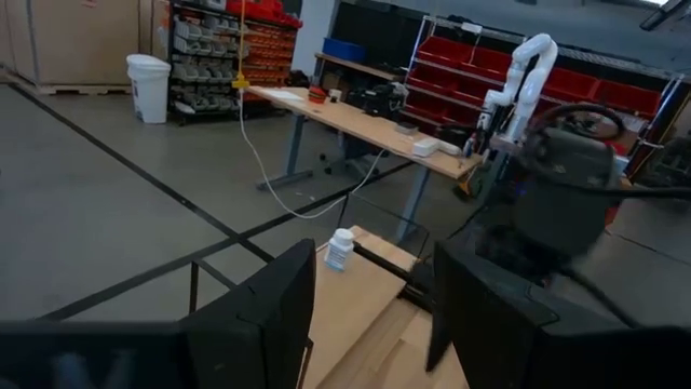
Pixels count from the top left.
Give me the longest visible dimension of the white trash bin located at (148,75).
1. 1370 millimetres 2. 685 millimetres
2

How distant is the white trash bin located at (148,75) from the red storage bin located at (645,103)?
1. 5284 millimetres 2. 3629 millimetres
1

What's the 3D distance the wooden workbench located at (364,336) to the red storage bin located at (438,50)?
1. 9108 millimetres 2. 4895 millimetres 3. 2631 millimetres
2

